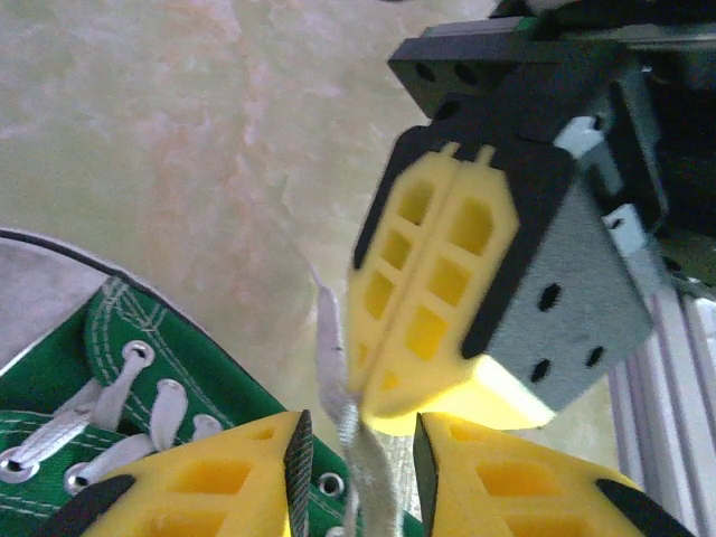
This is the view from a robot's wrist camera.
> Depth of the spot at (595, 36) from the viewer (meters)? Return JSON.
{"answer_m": 0.09}
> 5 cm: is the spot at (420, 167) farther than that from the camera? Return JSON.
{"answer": true}
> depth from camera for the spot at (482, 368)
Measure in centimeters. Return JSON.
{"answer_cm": 8}
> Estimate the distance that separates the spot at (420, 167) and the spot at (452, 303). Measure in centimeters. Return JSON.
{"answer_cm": 3}
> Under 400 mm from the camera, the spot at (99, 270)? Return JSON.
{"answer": true}
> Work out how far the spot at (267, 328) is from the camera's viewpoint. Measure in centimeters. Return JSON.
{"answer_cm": 20}
